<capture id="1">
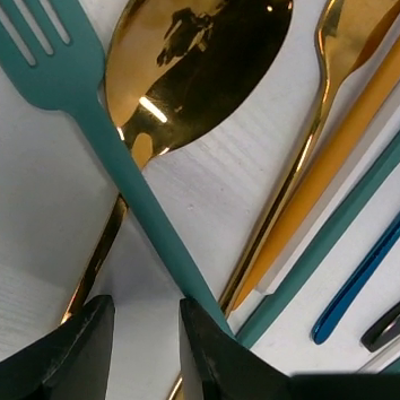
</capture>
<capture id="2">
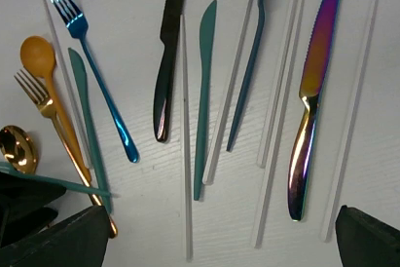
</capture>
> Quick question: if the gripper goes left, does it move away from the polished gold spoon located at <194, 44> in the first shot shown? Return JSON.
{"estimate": true}
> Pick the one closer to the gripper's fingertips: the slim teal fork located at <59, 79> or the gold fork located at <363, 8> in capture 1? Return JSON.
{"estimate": "slim teal fork"}
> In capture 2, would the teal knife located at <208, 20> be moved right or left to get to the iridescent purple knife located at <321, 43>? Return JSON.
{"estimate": "right"}
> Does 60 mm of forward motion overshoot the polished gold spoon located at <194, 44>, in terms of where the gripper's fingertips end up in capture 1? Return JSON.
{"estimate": true}
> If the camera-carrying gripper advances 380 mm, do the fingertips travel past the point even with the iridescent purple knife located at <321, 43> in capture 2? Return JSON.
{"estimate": true}
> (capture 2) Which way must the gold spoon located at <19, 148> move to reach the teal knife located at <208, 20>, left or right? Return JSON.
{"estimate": "right"}
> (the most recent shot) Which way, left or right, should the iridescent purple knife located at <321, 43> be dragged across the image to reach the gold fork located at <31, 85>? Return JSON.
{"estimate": "left"}
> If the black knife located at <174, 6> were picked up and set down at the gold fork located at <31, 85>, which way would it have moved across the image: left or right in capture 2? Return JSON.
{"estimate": "left"}
